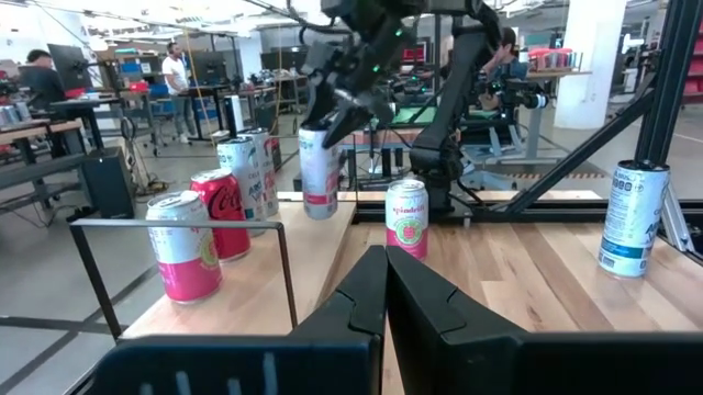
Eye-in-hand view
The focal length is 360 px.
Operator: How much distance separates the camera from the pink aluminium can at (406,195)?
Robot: ~524 mm
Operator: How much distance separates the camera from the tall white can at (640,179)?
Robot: ~445 mm
